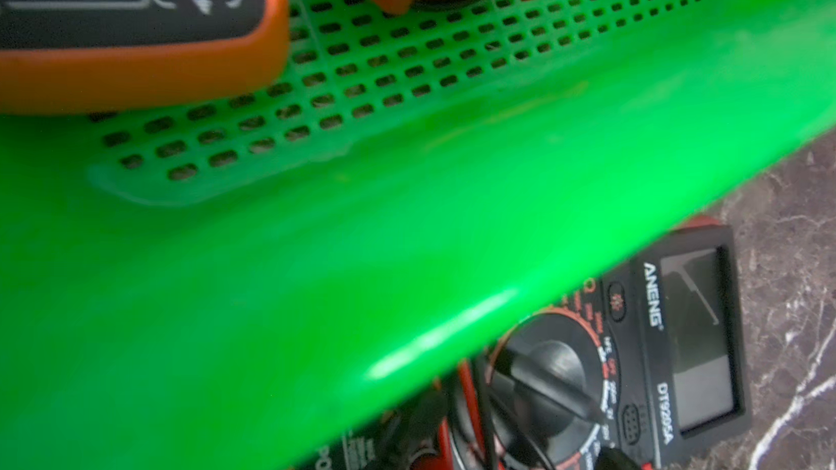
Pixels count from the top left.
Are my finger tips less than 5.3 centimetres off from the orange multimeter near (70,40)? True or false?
false
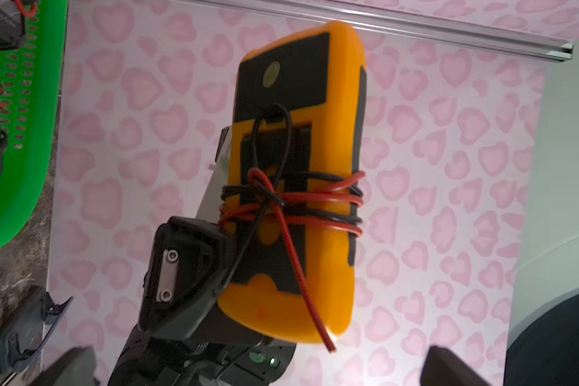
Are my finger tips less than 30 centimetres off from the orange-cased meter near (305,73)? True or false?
true
